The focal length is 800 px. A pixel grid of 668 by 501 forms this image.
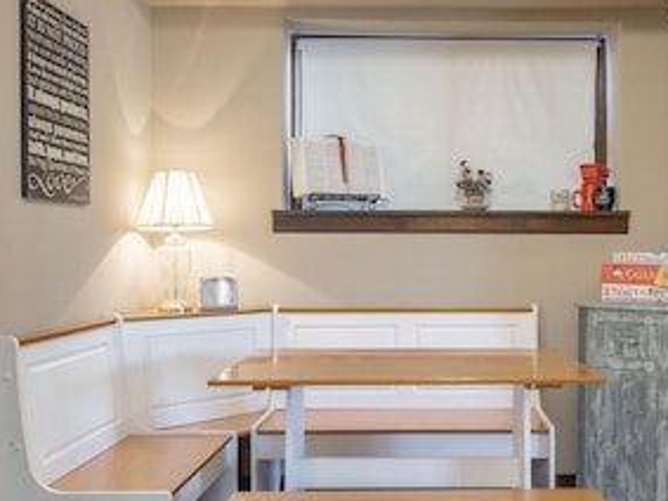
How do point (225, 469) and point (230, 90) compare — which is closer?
point (225, 469)

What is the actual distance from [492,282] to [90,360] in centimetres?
181

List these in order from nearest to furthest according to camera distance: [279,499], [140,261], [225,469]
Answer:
[279,499]
[225,469]
[140,261]

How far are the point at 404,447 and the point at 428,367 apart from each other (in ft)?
2.29

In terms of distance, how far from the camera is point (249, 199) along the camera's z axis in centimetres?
386

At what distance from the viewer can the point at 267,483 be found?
3086mm

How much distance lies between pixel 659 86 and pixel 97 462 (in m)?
2.88

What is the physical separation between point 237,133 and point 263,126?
0.41 ft

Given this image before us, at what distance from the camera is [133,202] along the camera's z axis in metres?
3.63

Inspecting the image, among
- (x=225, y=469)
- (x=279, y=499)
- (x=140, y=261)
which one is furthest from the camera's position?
(x=140, y=261)

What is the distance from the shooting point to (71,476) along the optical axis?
8.54ft

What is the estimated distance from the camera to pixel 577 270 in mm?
3696

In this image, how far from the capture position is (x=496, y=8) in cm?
371

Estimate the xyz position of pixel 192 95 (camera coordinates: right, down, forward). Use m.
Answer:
(-0.65, -0.73, 3.88)

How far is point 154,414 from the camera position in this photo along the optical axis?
129 inches

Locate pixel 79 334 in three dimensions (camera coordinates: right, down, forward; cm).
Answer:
(-85, 28, 282)

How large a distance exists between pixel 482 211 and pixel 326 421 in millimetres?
1249

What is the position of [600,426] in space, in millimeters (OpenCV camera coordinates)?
(1102, 727, 3187)

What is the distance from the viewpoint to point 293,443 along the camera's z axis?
8.55 feet

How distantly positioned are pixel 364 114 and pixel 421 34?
48 centimetres

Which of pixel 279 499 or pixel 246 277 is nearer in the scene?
pixel 279 499

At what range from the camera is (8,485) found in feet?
7.96

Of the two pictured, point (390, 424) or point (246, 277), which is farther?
point (246, 277)
